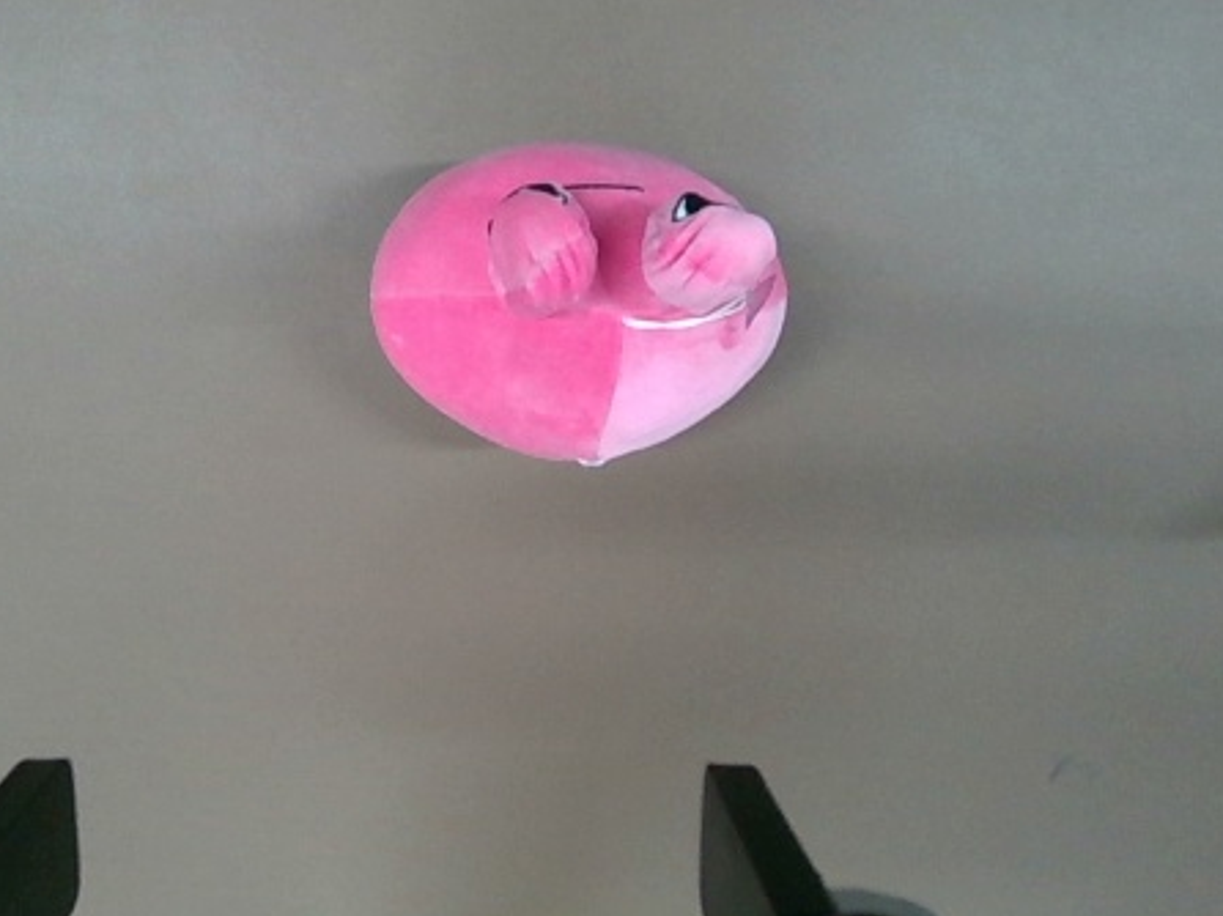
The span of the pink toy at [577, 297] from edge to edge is 18.1 centimetres.
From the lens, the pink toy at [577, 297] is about 39.2 centimetres away.
